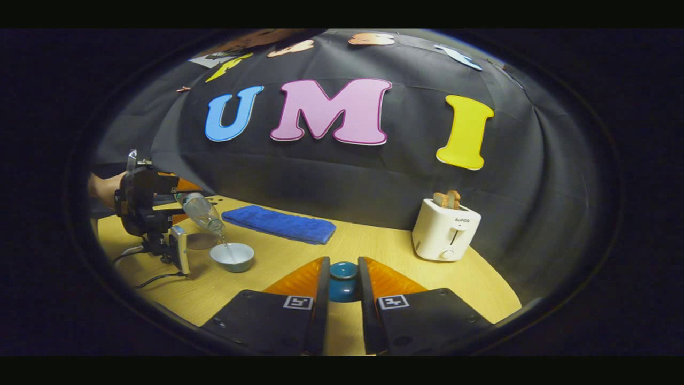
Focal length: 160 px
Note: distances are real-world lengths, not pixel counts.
The vector from pixel 240,235 to pixel 378,137 has a length of 49.5 cm.
From where the picture was taken, pixel 465,179 is about 42.6 cm away.
The z-distance from the camera to pixel 354,124 is 41.7 cm.
Pixel 232,196 lies at roughly 63.1 cm from the camera.
The image puts pixel 440,294 at a depth of 6.1 cm.
Between pixel 441,237 and pixel 378,137, the one closer to the camera is pixel 441,237.
Pixel 240,235 lies at roughly 36.1 cm from the camera.
Going straight from pixel 232,196 to pixel 440,294 covers 81.8 cm.
